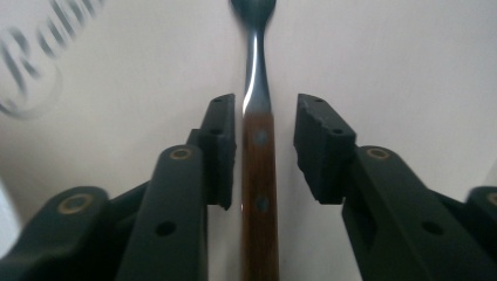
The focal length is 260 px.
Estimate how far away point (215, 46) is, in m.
0.12
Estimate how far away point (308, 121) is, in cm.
9.1
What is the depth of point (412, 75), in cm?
13.1
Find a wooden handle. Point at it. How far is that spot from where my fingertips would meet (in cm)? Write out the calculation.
Where the fingertips would meet: pixel (259, 129), depth ≈ 10.8 cm
Wooden handle: pixel (259, 216), depth ≈ 9.8 cm
Ahead = object depth - fingertip depth = 9.8 - 10.8 = -1.0 cm
Right of the fingertips ≈ 0.0 cm
Down from the fingertips ≈ 3.4 cm
Straight-line distance = √(ahead² + right² + down²) = √((-1.0)² + 0.0² + 3.4²) = 3.5 cm
